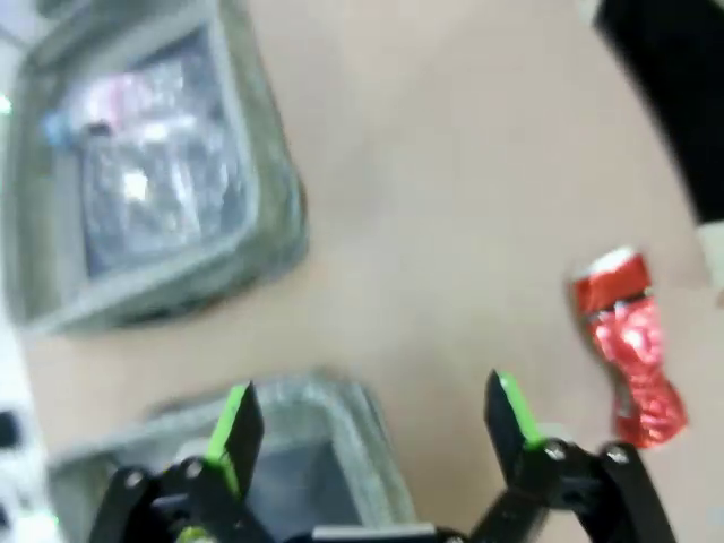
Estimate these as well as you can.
The z-distance from the camera to the spot at pixel column 77, row 224 is 12 inches.
The camera is separated from the red can near column 627, row 348 by 8 inches.
Seen from the camera, the spot at pixel column 406, row 519 lies at a depth of 8 inches.
From the lens, the spot at pixel column 109, row 36 is about 12 inches away.
From the spot at pixel column 109, row 36 to the red can near column 627, row 348 it is 19 inches.
Between the spot at pixel column 406, row 519 and the spot at pixel column 77, row 224, the distance is 14 inches.
